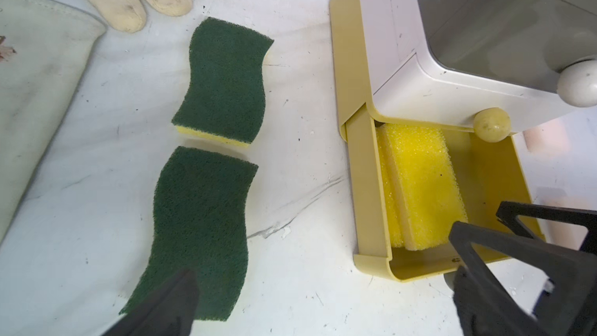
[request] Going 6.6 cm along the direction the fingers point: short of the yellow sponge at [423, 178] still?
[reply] yes
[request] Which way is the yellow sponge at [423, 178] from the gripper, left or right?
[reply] right
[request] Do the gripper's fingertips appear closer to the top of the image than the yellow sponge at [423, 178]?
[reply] no
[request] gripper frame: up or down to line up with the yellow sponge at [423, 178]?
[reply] down
